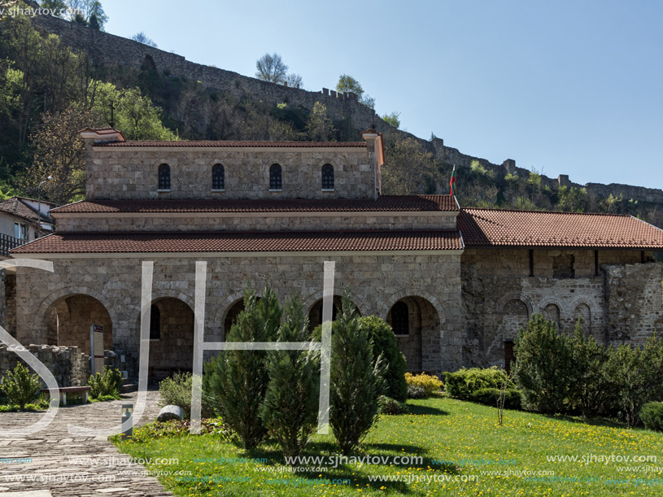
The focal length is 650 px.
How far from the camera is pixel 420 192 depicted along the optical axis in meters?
60.3

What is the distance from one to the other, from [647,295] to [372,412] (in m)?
22.0

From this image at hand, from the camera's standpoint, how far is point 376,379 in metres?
12.3

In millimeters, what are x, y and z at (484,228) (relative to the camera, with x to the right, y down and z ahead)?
(7135, -911, 30047)

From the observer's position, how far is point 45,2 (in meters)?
77.8

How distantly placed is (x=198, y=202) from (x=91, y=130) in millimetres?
6191

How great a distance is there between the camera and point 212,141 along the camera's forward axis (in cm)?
3024

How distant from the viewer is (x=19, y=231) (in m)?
35.3

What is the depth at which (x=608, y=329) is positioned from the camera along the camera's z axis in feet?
96.4

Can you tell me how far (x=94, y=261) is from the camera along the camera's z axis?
26211 millimetres

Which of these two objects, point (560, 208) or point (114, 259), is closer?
point (114, 259)

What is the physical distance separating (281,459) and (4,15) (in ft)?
28.0

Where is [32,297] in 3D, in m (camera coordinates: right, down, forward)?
(-12.08, 1.97, 26.16)

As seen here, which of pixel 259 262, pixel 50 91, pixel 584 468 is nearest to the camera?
pixel 584 468

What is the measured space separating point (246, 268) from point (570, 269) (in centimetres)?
1508

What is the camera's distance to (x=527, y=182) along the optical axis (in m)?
75.9

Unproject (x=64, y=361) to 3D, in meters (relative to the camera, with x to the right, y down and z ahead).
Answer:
(-8.33, 3.53, 20.25)

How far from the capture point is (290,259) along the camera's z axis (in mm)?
26266

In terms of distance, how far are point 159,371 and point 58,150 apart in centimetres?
2511

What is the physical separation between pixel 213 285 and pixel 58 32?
53451mm

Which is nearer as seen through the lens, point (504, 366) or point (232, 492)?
point (232, 492)

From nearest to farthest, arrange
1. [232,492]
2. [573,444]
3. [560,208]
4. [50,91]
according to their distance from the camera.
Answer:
[232,492], [573,444], [50,91], [560,208]

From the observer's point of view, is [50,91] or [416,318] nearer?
[416,318]
